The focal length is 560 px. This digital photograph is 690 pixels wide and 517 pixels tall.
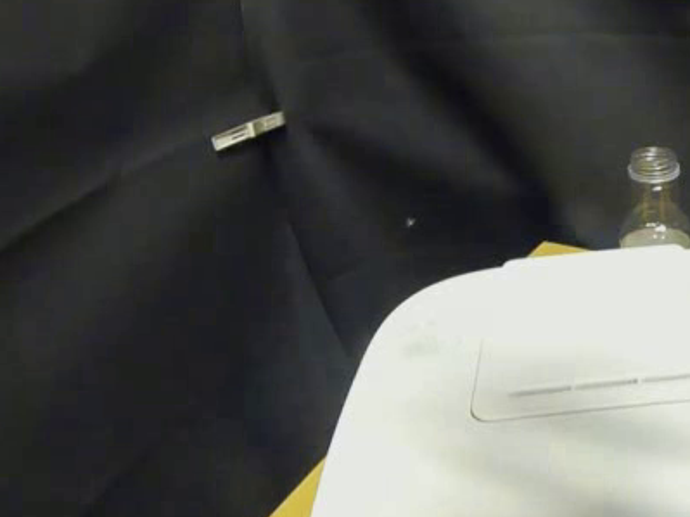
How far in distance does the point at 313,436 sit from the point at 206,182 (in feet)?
1.633

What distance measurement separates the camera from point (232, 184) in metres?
0.794

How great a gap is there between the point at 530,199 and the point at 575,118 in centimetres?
13.1

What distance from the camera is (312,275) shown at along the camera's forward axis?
0.870 metres

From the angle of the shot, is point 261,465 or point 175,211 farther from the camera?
point 261,465

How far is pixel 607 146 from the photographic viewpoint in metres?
0.510

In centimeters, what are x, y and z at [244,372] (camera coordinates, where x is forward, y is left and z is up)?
(85.1, 16.7, -18.6)

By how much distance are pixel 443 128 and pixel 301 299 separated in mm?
376

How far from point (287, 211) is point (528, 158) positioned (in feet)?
1.262

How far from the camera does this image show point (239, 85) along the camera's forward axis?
2.510ft

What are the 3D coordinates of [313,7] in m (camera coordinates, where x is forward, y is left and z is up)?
(0.687, 0.085, 0.370)

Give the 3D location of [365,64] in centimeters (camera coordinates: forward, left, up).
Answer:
(68.4, -0.1, 27.5)

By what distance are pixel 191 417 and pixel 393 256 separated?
0.416 meters

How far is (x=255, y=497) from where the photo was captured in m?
0.881

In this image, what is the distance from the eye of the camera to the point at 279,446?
895mm

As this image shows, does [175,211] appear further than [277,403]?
No

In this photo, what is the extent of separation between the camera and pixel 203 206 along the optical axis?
0.781 m

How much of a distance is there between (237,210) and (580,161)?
48.3 centimetres

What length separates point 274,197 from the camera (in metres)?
0.828

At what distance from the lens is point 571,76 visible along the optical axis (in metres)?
0.505
